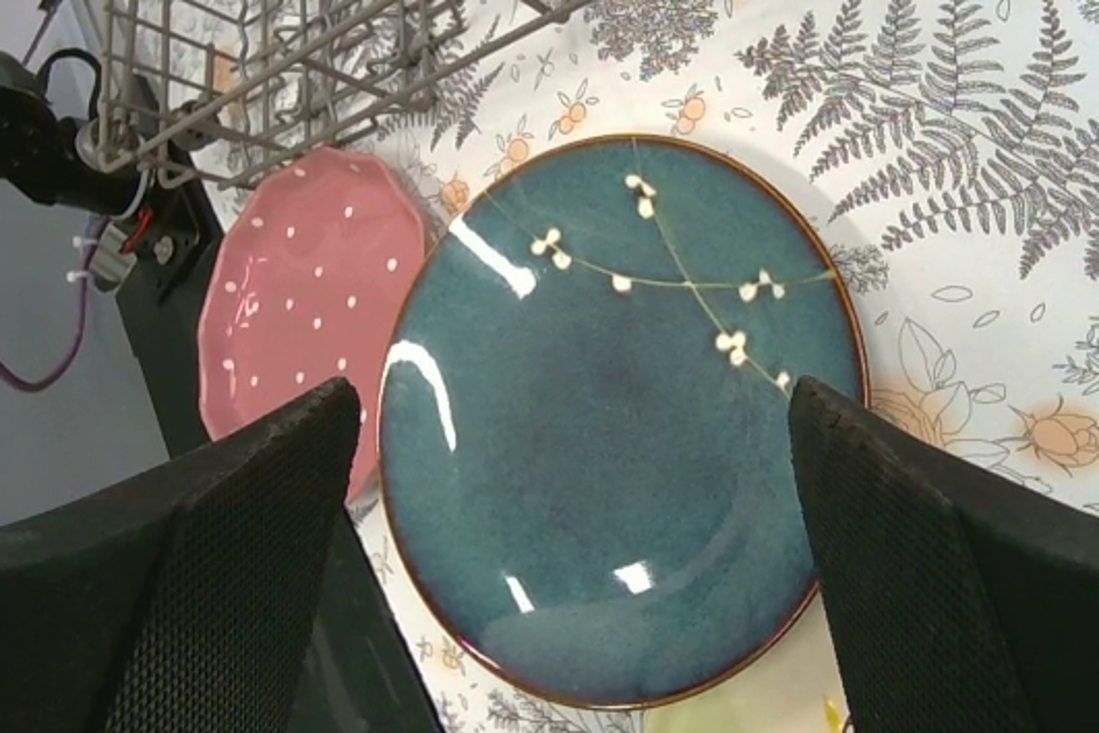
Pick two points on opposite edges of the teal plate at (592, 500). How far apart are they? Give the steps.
Physical size ≈ 20.9 cm
Edges: (542, 695), (685, 146)
Size in the image = √((685 − 542)² + (695 − 146)²) = 567 px
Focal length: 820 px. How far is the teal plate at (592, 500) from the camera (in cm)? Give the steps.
Distance = focal length × physical size / size in the image = 820 × 20.9 / 567 = 30.2 cm
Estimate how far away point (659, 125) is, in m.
0.349
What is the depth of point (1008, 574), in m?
0.072
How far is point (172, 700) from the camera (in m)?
0.082
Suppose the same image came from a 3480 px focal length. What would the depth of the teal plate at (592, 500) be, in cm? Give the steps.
Distance = focal length × physical size / size in the image = 3480 × 20.9 / 567 = 128.3 cm
